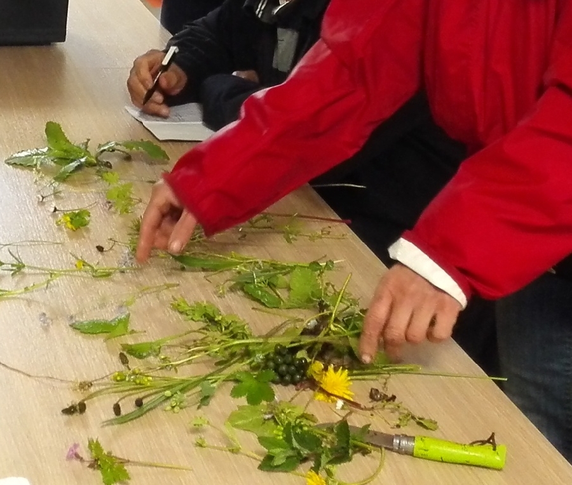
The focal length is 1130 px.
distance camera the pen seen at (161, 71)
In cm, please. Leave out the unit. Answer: 181.9
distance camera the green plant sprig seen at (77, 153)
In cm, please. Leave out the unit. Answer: 160.9
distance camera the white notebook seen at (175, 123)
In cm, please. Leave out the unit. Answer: 178.1
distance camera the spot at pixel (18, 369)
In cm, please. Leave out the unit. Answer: 126.4
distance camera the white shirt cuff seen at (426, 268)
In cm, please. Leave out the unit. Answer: 125.6
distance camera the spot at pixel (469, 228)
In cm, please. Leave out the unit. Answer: 125.7
